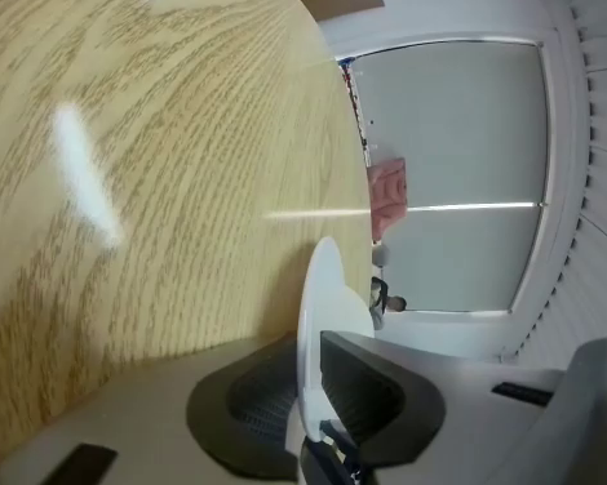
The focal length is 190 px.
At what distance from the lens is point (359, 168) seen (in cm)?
34.9

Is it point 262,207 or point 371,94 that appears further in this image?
point 371,94

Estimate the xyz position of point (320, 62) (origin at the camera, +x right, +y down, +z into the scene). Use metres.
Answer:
(0.017, -0.203, 0.172)

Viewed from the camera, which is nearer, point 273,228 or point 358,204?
point 273,228

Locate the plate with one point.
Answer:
(326, 293)

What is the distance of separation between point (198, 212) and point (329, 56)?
29.1cm

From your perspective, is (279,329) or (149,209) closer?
(149,209)

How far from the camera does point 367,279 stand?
1.375 feet

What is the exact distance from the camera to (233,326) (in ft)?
0.26

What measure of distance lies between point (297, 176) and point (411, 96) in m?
2.08

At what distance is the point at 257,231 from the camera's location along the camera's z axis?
0.09 metres

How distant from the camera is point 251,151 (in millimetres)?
87

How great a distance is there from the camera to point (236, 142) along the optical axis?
78mm

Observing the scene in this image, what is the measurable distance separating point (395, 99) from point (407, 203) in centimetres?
105.4

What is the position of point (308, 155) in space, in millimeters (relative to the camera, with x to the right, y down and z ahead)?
(3, -68, 143)

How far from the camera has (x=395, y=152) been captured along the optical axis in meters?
1.71

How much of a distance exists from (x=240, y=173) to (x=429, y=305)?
3074 millimetres

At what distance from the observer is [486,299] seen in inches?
79.52
